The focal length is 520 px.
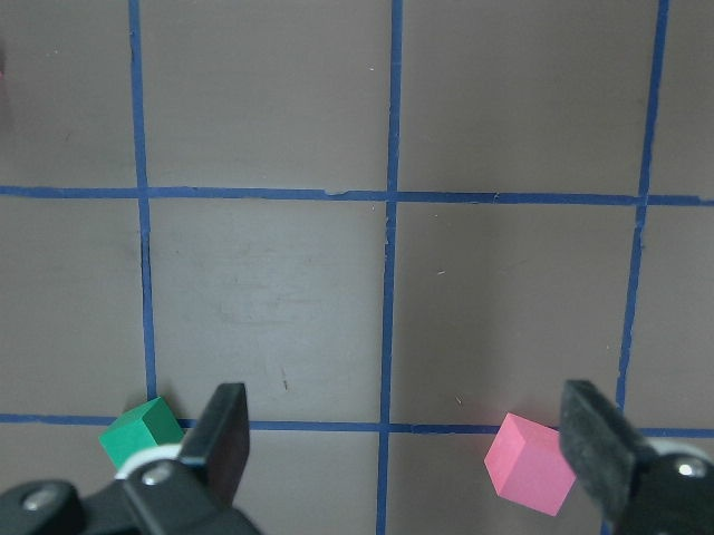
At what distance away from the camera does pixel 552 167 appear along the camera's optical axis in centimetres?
49.0

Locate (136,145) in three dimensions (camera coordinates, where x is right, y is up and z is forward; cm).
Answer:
(-21.5, 11.3, 48.9)

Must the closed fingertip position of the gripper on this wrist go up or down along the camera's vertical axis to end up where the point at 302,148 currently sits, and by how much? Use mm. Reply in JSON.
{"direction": "up", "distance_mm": 148}

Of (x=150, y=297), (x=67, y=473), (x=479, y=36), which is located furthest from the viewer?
(x=67, y=473)

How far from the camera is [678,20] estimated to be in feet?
1.534

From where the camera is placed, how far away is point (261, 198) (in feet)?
1.630

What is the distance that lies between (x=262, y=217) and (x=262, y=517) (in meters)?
0.319

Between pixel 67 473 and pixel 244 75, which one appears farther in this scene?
pixel 67 473

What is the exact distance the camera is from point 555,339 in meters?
0.519

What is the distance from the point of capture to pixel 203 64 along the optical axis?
47.6cm

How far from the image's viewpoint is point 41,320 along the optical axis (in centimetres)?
51.8

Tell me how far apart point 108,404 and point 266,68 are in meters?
0.369

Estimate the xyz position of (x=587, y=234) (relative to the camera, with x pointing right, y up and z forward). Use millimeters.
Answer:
(213, 30, 501)

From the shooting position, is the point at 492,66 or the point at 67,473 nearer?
the point at 492,66

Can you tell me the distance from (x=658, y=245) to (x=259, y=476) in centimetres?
46.4

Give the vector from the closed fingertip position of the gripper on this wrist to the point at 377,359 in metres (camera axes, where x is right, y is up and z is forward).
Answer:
(0.000, -0.055, 0.364)

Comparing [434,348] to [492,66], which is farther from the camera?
[434,348]

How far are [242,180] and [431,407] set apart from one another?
29.3cm

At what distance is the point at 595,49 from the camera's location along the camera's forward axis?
18.59 inches

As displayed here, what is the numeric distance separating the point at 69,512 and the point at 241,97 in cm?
44.2

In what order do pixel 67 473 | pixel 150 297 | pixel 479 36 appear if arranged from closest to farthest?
1. pixel 479 36
2. pixel 150 297
3. pixel 67 473

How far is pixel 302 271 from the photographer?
509mm

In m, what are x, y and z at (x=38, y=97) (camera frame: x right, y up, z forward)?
(-0.304, 0.156, 0.482)

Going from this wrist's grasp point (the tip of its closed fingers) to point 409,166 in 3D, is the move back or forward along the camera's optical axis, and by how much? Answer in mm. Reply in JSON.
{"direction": "forward", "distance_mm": 332}

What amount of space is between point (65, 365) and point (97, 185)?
18.6 centimetres

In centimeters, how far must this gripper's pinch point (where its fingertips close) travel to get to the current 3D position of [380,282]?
35.2

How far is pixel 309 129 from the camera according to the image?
0.486 meters
